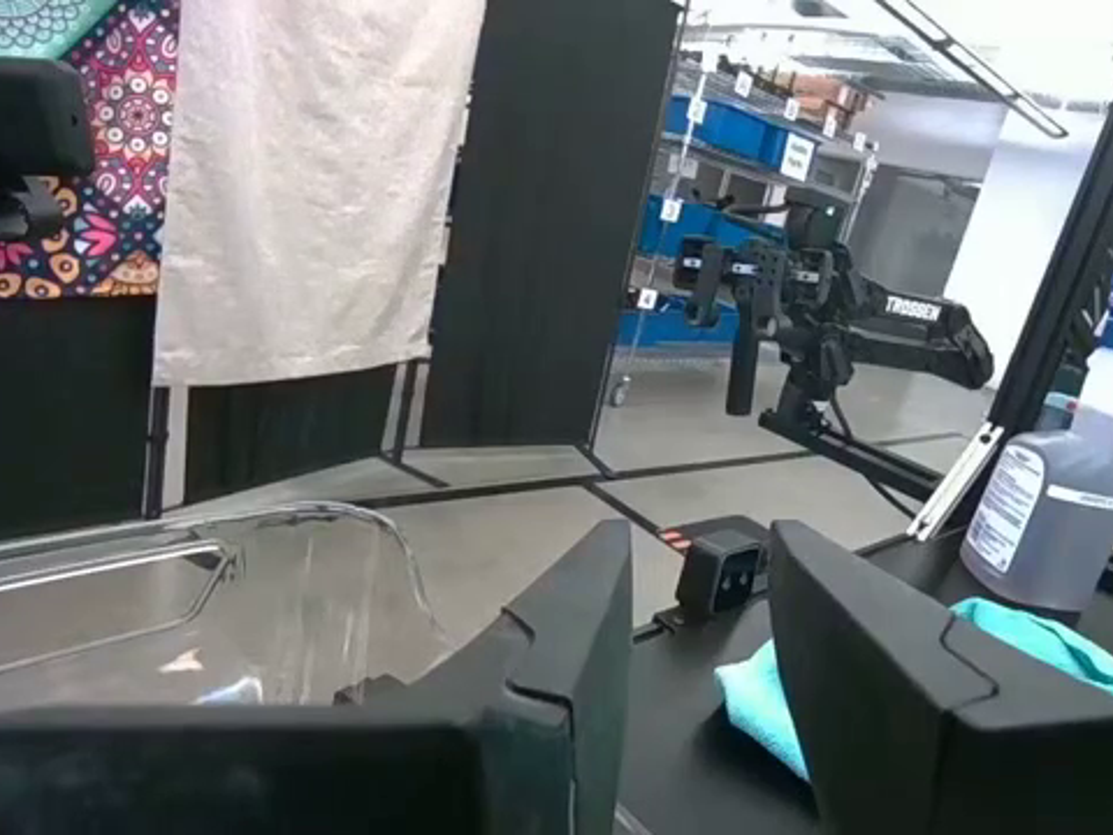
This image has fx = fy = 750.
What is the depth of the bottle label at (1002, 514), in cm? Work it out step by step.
Actual size ~ 9.9 cm
Edge pixels: (984, 559), (1030, 450)
Size in the image = sqrt((1030 - 984)**2 + (559 - 450)**2) = 118 px
Distance = focal length * actual size / size in the image = 750 * 9.9 / 118 = 62.9 cm
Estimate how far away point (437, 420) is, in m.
2.741
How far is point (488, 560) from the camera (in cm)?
216.1
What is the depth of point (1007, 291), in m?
4.639
